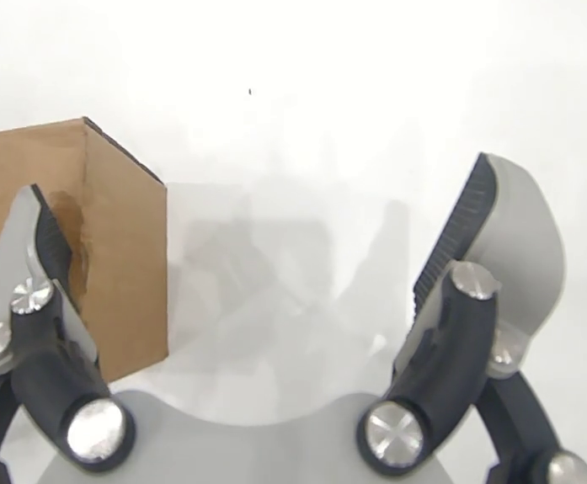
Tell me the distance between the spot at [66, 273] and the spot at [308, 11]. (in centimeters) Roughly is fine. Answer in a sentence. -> It comes to 19 cm.
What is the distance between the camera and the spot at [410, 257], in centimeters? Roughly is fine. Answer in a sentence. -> Its depth is about 19 cm.
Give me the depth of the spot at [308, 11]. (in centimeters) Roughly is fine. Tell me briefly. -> Roughly 21 cm from the viewpoint.
